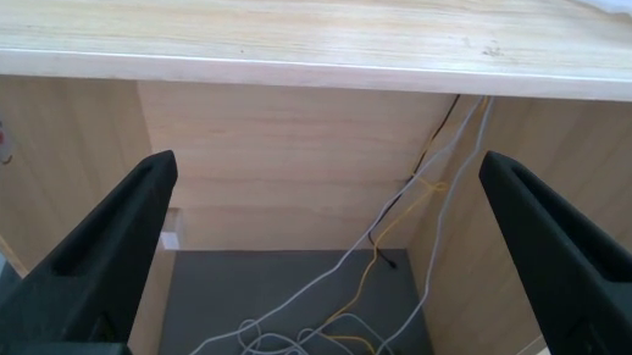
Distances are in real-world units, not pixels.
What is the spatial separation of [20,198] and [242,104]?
1.526ft

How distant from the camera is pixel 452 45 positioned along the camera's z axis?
1.075ft

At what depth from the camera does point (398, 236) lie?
46.88 inches

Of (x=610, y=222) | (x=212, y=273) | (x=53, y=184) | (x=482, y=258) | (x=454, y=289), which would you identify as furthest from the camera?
(x=212, y=273)

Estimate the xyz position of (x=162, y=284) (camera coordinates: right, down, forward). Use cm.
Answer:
(-40.9, 28.6, 105.2)

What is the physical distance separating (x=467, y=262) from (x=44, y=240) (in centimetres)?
81.4

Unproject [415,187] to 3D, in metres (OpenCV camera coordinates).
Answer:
(0.251, 0.026, 1.042)

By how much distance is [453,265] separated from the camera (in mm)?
984

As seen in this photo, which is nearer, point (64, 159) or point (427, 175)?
point (64, 159)

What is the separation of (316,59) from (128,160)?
548mm

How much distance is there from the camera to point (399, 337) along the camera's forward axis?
42.62 inches

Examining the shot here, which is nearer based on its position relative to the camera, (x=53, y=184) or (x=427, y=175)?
(x=53, y=184)

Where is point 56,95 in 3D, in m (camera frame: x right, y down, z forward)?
(-0.319, -0.100, 0.481)

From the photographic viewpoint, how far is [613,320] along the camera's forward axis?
8.0cm

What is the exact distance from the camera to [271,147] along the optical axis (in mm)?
906

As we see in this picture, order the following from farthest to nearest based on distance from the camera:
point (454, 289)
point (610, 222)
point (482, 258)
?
point (454, 289)
point (482, 258)
point (610, 222)

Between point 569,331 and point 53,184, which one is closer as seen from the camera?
point 569,331

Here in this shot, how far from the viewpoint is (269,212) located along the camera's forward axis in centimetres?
107.6

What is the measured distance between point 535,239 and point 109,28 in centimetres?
30.7

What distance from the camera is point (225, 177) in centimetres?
96.1

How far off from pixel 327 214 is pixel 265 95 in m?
0.418

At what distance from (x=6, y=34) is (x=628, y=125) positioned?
69.2 cm

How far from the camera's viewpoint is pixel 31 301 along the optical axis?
0.072m
